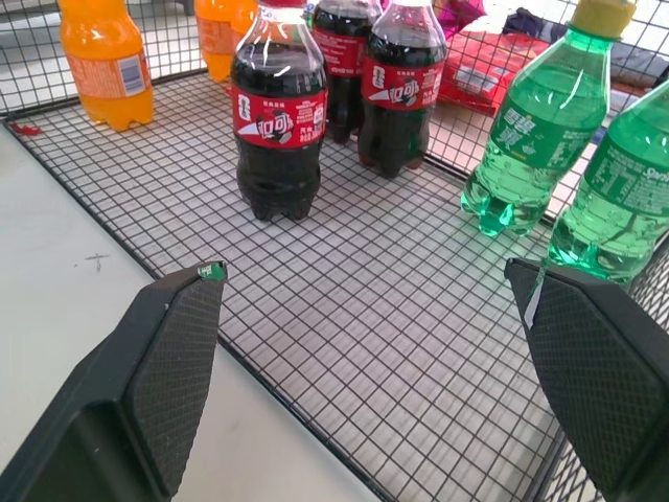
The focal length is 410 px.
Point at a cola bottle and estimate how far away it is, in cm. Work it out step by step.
Location: (279, 81)
Opposite edges: (232, 110), (324, 110)
Apparent span = 324 - 232 = 92 px
Actual span ≈ 5.8 cm
Distance = focal length · actual span / apparent span = 410 · 5.8 / 92 = 25.8 cm
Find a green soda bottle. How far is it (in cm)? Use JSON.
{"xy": [607, 234], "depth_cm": 26.0}
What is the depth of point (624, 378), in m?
0.062
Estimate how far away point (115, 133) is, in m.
0.390
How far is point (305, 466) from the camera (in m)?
0.194
